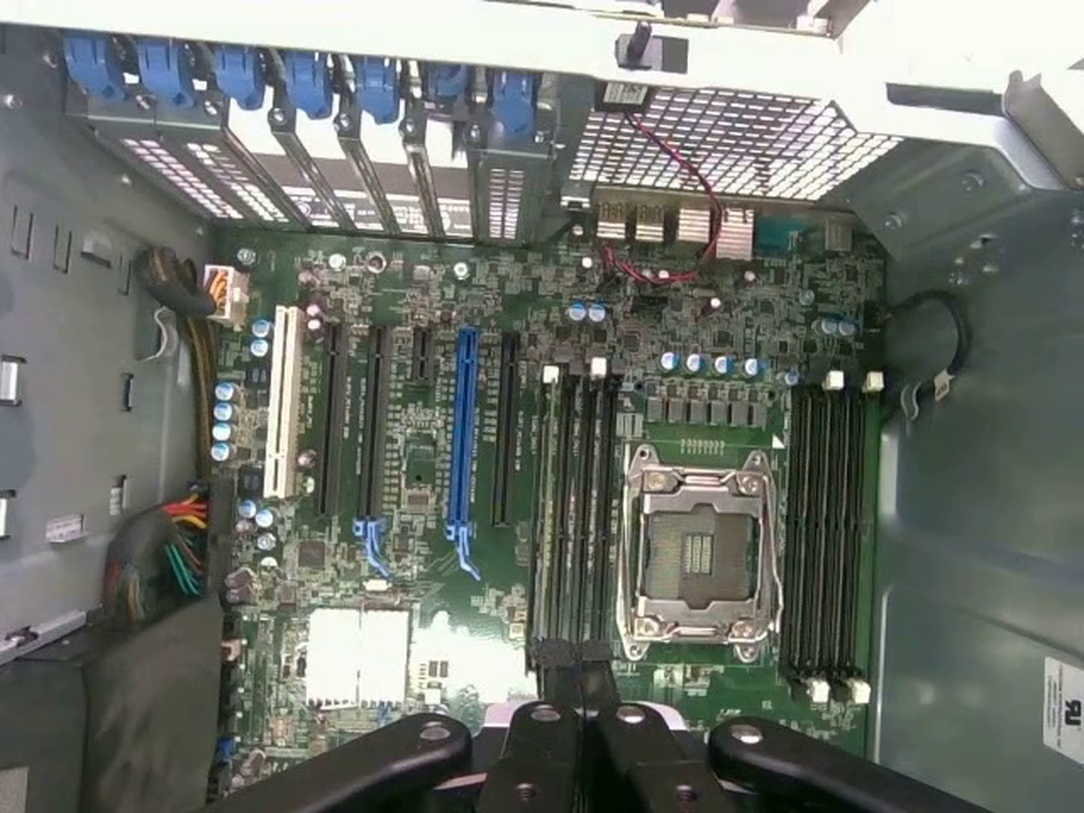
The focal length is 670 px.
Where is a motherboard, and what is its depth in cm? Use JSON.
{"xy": [492, 449], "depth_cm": 31.7}
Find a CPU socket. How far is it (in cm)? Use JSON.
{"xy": [698, 575], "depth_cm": 32.0}
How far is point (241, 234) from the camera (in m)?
0.311
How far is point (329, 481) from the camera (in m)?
0.307
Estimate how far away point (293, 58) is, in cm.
19.1
